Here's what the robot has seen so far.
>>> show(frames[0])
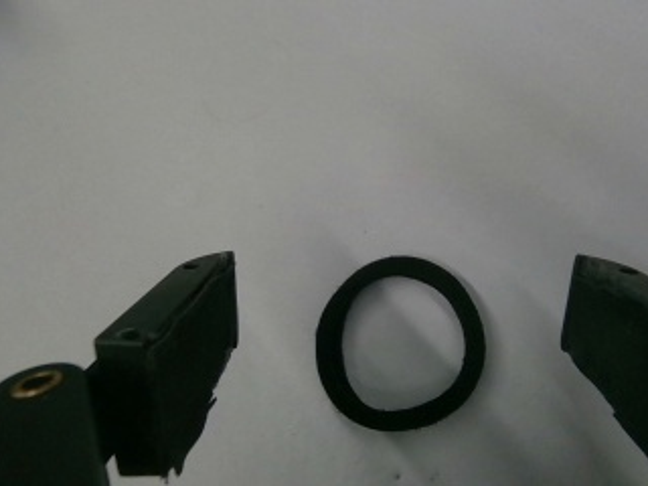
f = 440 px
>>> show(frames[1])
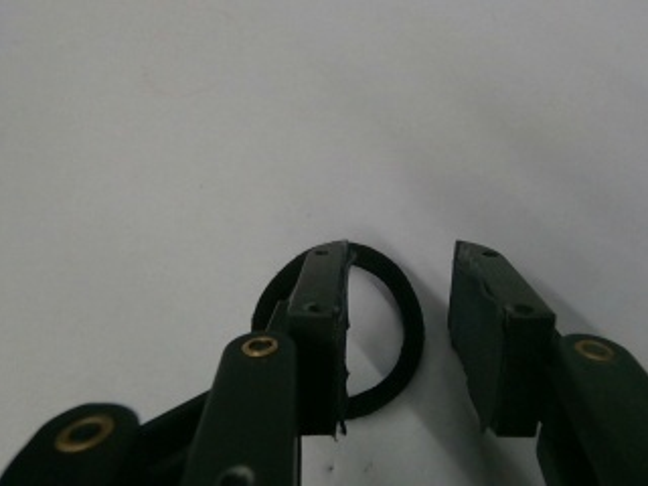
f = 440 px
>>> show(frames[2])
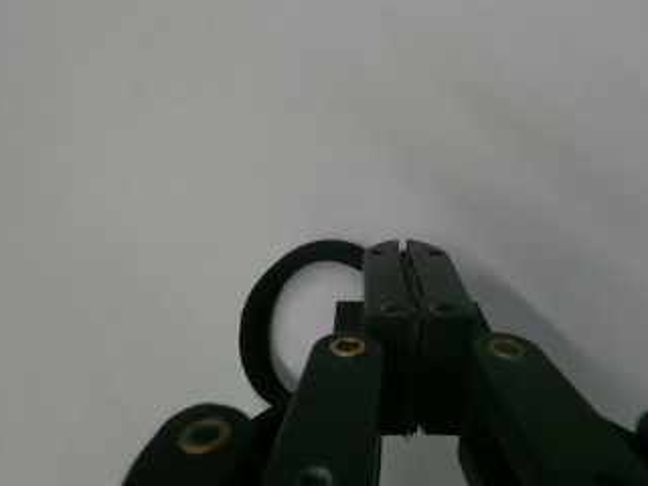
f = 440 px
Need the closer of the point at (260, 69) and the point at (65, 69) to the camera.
The nearer to the camera, of the point at (260, 69) and the point at (65, 69), is the point at (260, 69).
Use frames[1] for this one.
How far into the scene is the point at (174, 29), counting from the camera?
The point at (174, 29) is at a depth of 6.8 inches.
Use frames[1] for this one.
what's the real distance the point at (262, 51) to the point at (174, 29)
The distance of the point at (262, 51) from the point at (174, 29) is about 1.6 inches.
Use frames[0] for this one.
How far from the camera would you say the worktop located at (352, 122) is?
The range from the camera to the worktop located at (352, 122) is 5.9 inches.
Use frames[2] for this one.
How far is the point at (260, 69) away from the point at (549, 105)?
Straight-line distance, the point at (260, 69) to the point at (549, 105): 3.8 inches.
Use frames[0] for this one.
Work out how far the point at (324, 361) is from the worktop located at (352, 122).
The distance from the point at (324, 361) to the worktop located at (352, 122) is 3.1 inches.
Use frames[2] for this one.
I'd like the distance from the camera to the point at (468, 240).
From where the picture was taken, the point at (468, 240) is about 4.6 inches away.
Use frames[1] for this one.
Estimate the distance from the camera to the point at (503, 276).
The picture puts the point at (503, 276) at a depth of 3.0 inches.
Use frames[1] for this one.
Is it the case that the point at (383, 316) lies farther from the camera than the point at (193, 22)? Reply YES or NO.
NO.
